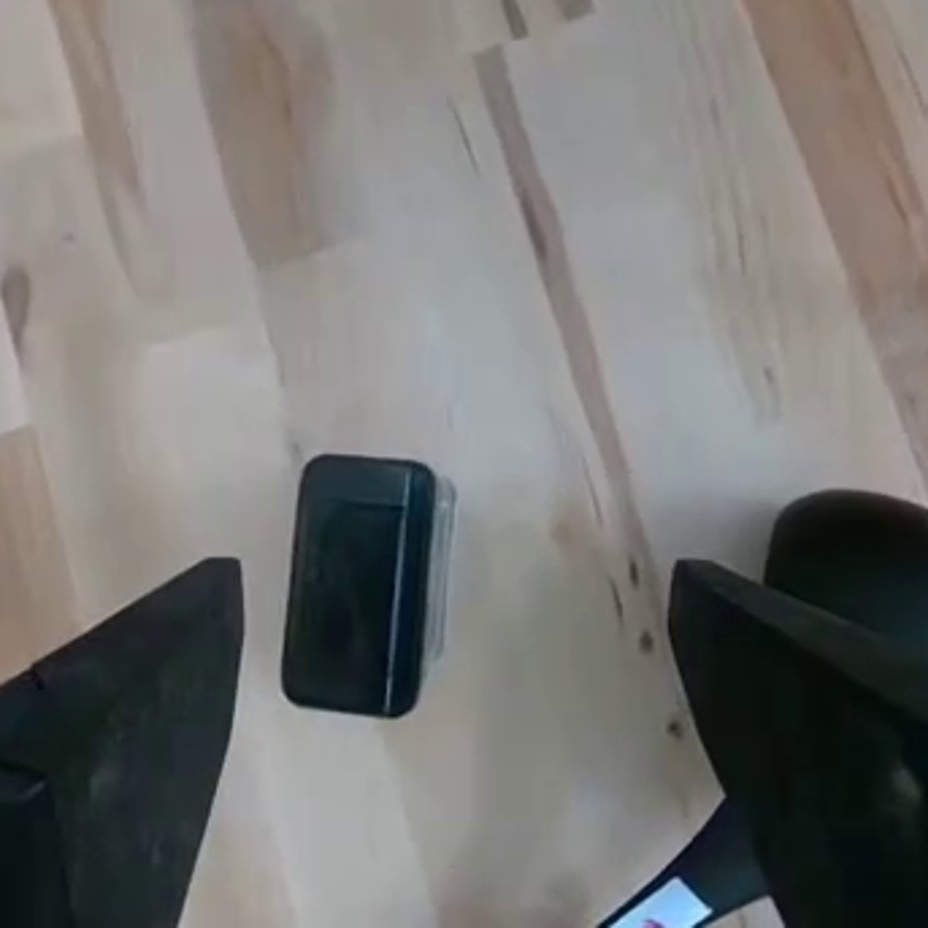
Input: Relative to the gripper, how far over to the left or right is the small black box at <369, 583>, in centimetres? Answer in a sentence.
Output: With respect to the gripper tips, the lateral displacement of the small black box at <369, 583> is 1.3 centimeters to the left.
